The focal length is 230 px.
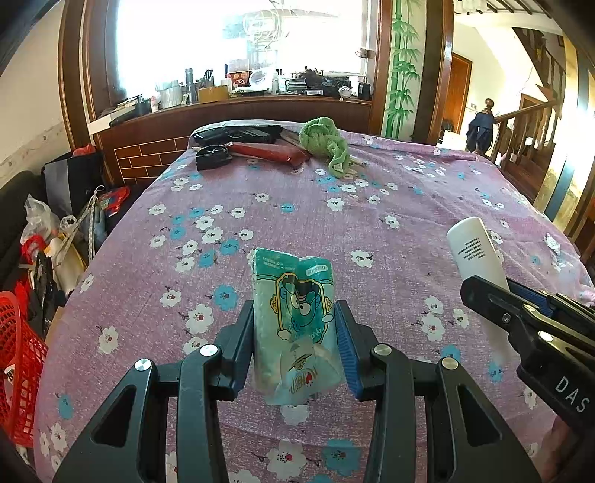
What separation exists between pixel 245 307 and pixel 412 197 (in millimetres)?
303

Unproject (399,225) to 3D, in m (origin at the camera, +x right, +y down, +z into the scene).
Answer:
(0.124, -0.026, 0.254)

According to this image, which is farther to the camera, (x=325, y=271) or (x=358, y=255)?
(x=358, y=255)

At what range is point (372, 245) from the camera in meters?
0.228

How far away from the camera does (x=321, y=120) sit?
1.213 ft

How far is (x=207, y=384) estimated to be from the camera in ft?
0.201

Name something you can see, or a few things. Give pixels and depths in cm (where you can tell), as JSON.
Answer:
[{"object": "red basket", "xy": [17, 364]}, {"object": "red case", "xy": [272, 152], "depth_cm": 36.0}, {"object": "green towel", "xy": [327, 143], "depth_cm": 36.5}, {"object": "teal tissue packet", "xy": [296, 320], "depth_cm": 11.1}, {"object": "stair railing", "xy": [521, 130]}, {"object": "purple flowered bedspread", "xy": [298, 208], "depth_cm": 27.3}]

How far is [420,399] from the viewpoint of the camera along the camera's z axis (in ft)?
0.355

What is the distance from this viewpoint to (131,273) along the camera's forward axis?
18.5 centimetres

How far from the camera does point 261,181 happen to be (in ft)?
1.060

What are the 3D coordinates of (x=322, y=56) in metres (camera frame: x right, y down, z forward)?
(0.098, -0.721, 0.635)

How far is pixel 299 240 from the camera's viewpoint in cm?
23.1

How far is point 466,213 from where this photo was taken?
0.956 feet

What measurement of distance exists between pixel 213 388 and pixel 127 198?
3.039ft

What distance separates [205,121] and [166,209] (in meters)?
0.544

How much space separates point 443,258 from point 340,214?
0.132 m

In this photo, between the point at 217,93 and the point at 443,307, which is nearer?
the point at 443,307

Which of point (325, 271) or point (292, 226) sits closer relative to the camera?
point (325, 271)
